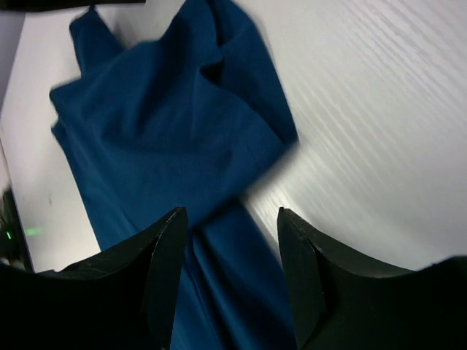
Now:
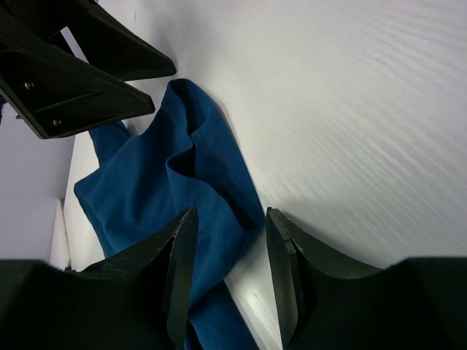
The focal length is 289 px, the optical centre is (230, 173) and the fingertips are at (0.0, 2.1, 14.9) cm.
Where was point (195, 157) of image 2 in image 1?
[222, 69]
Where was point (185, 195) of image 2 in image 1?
[212, 106]
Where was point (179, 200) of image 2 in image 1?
[202, 112]
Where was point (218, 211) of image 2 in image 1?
[247, 125]
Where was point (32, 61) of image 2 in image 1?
out of view
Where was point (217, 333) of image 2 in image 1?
[230, 241]
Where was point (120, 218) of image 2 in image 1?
[118, 128]
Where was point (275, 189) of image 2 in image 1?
[311, 109]
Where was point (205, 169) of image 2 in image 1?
[233, 83]
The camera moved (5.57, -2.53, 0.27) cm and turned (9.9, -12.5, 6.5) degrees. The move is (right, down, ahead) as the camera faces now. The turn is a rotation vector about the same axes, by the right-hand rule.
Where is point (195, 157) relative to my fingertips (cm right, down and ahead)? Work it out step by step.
Match in image 1: (222, 69)
Lens distortion: small
With the camera's turn undone = (222, 69) rotated by (-9.9, 12.5, -6.5) degrees = (276, 120)
Disparity in x = 276 - 195 = 81 px
Pixels from centre = 276 - 230 = 46 px
Depth = (focal length · move right - pixels from centre · move ahead) / disparity = (289 · 5.57 - 46 · 0.27) / 81 = (1609.73 - 12.42) / 81 = 1597.31 / 81 = 19.7 cm
Right of the camera = (x - centre x) · depth / focal length = (195 - 230) · 19.7 / 289 = -2.4 cm
Down from the camera = (y - centre y) · depth / focal length = (157 - 173) · 19.7 / 289 = -1.1 cm
From the fingertips = (right, down, depth) - fingertips = (-2.4, -1.1, 19.7) - (0.0, 2.1, 14.9) = (-2.4, -3.2, 4.8) cm
Between the fingers? no
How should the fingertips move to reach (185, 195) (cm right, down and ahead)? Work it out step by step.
Match in image 1: (212, 106)
Lens distortion: small
With the camera's turn undone = (212, 106) rotated by (-9.9, 12.5, -6.5) degrees = (271, 156)
Disparity in x = 271 - 185 = 86 px
Pixels from centre = 271 - 230 = 41 px
Depth = (focal length · move right - pixels from centre · move ahead) / disparity = (289 · 5.57 - 41 · 0.27) / 86 = (1609.73 - 11.07) / 86 = 1598.66 / 86 = 18.6 cm
Right of the camera = (x - centre x) · depth / focal length = (185 - 230) · 18.6 / 289 = -2.9 cm
Down from the camera = (y - centre y) · depth / focal length = (195 - 173) · 18.6 / 289 = 1.4 cm
From the fingertips = (right, down, depth) - fingertips = (-2.9, 1.4, 18.6) - (0.0, 2.1, 14.9) = (-2.9, -0.7, 3.7) cm
Between the fingers? no
